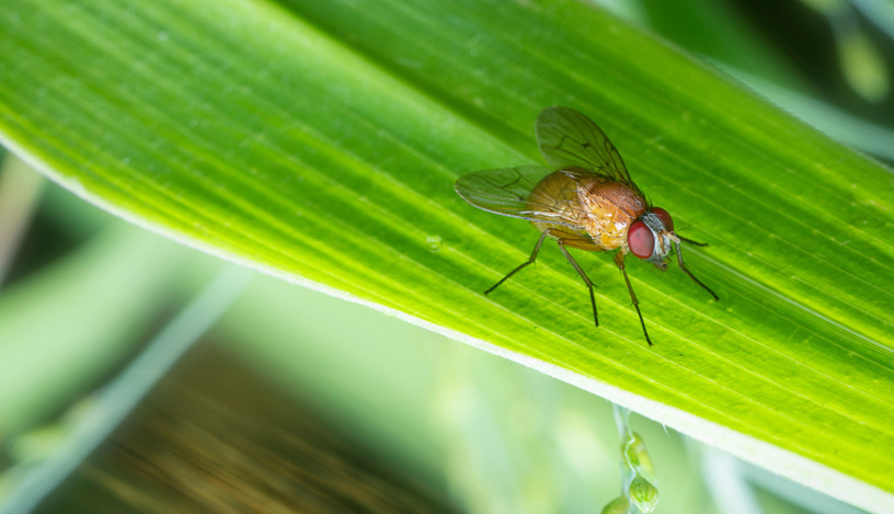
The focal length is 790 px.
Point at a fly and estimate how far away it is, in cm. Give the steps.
Pixel: (579, 200)
Edge pixels: (476, 171), (719, 298)
Span in pixels = sqrt((719 - 476)^2 + (298 - 171)^2) = 274 px
Real span: about 1.1 cm
Depth = focal length * real span / span in pixels = 790 * 1.1 / 274 = 3.2 cm
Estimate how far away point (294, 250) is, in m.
0.03
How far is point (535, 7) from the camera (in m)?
0.03
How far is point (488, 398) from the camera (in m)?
0.04
